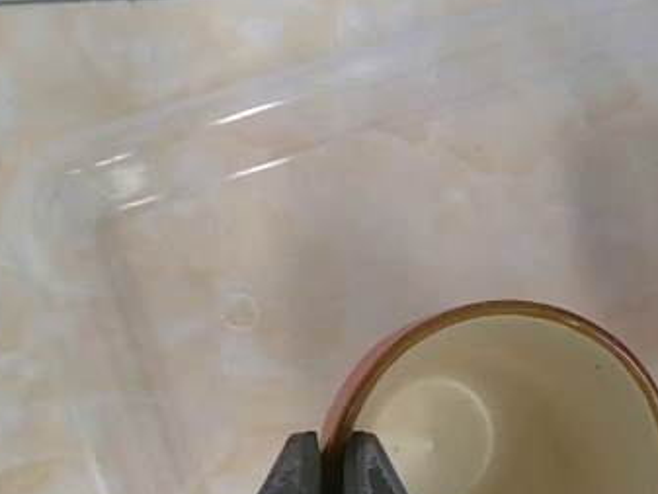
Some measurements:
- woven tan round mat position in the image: not found
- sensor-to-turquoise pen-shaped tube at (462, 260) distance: not in the image
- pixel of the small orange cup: (510, 465)
